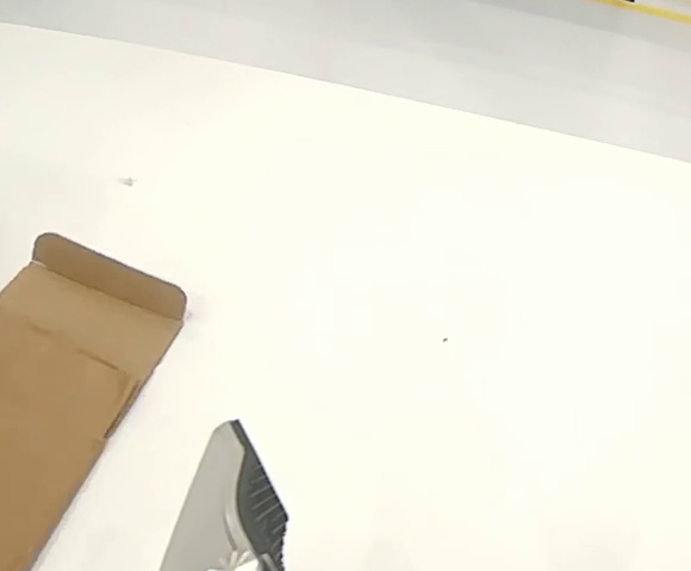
Do you think the point at [231, 404] or the point at [427, 86] is closer to the camera?
point at [231, 404]
Tell me the distance from the viewpoint to the point at [199, 264]. Give it in centimeters.
38
Estimate the real-world distance between the point at [442, 29] and the point at [286, 171]. Give it in centimeters.
241
Find the distance between the point at [442, 29] and the camera. Give it in centimeters.
259
